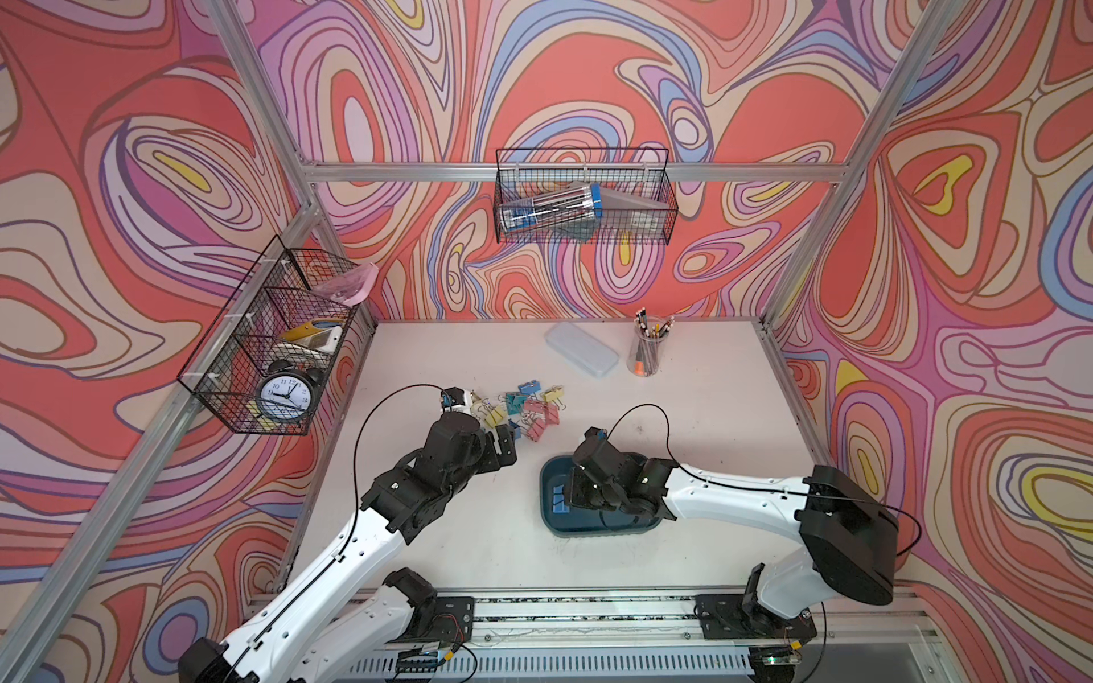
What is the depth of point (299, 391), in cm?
69.5
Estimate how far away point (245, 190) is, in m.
0.76
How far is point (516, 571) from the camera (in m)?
0.81
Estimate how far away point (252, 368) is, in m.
0.73
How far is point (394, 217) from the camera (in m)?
1.01
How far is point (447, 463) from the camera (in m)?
0.56
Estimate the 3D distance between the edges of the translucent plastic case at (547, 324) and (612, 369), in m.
0.24
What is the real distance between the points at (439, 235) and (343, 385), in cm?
47.9
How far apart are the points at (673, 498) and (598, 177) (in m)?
0.68
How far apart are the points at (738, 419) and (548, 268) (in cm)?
62.1
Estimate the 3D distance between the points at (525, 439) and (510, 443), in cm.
30.1
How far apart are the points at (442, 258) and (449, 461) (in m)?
0.69
